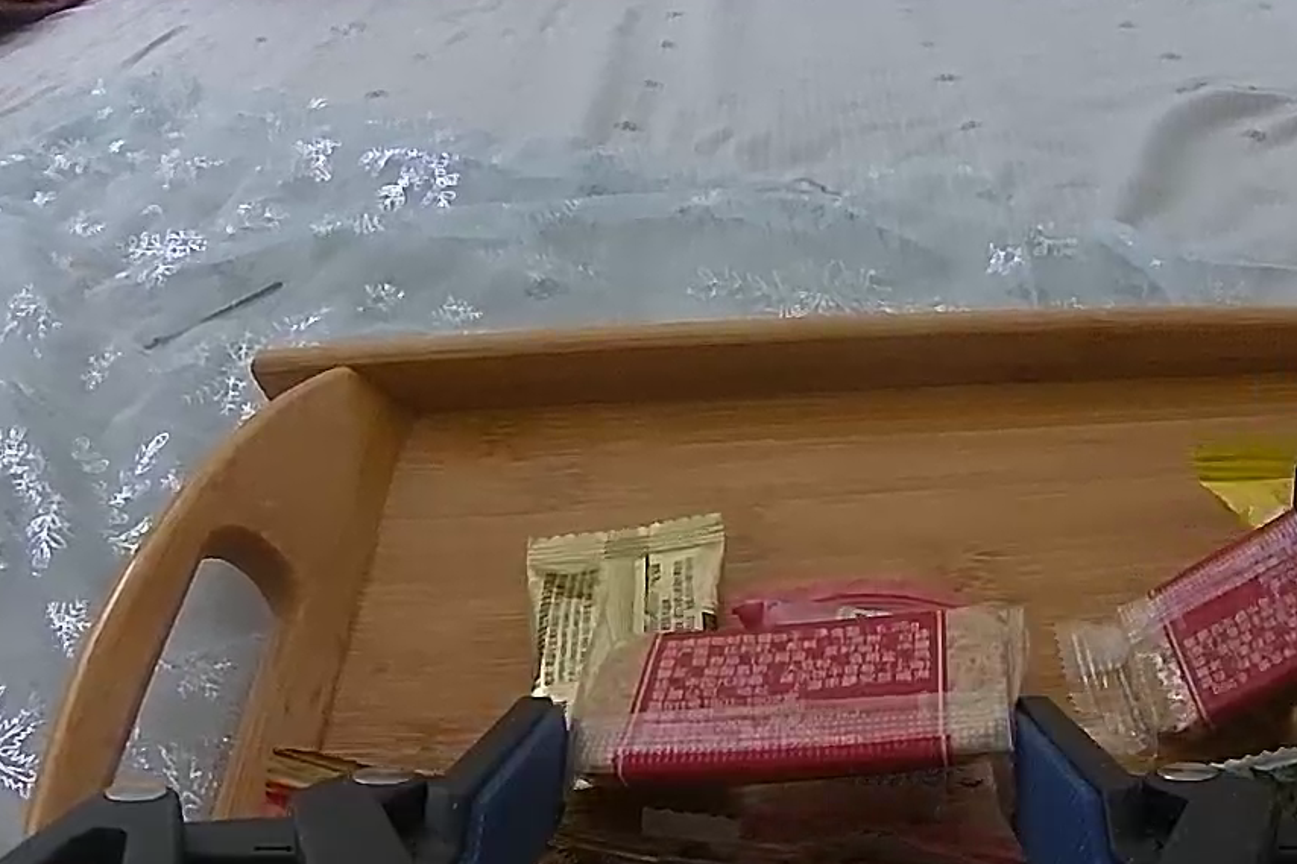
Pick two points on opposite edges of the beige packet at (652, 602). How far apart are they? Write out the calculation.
Real size ≈ 3.9 cm
Edge pixels: (531, 621), (719, 593)
Apparent size = sqrt((719 - 531)^2 + (621 - 593)^2) = 190 px
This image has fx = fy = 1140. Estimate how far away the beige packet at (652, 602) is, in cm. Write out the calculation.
Distance from the camera = focal length * real size / apparent size = 1140 * 3.9 / 190 = 23.4 cm
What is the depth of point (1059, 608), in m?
0.23
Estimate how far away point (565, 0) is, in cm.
74.7
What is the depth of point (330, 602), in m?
0.23
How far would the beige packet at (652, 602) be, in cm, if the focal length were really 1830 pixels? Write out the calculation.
Distance from the camera = focal length * real size / apparent size = 1830 * 3.9 / 190 = 37.6 cm
